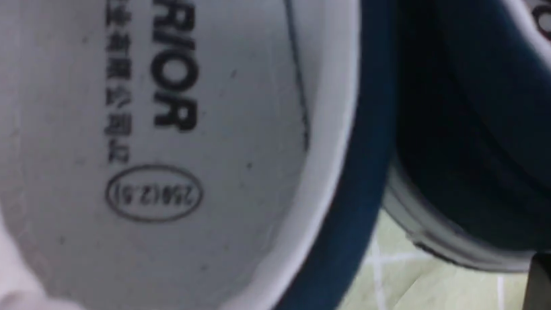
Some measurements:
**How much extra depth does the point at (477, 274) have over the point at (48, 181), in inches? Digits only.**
4

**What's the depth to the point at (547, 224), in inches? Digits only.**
4

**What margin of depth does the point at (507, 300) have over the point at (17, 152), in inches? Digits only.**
4

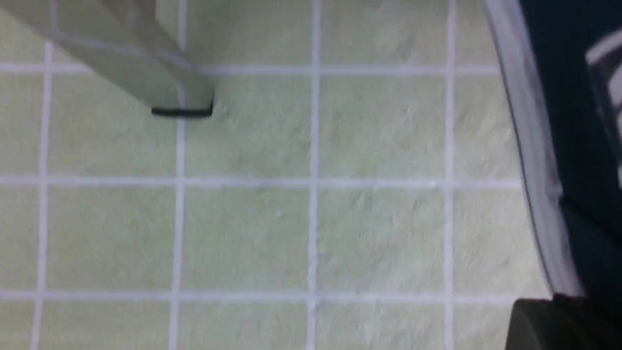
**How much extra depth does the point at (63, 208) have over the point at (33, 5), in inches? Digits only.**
4

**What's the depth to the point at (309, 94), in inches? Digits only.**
9

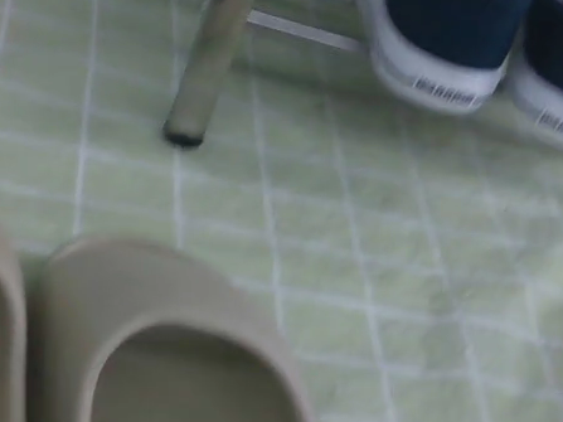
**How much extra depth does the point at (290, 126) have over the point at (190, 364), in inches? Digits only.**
8

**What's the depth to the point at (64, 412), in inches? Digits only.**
15

